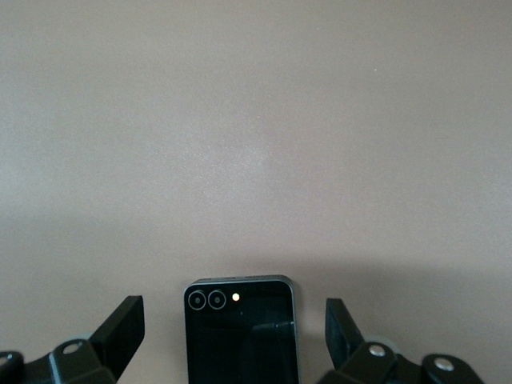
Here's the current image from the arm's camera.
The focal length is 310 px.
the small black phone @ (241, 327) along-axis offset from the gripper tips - 0.032 m
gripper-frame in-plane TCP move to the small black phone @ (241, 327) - Right 0.000 m, down 0.031 m
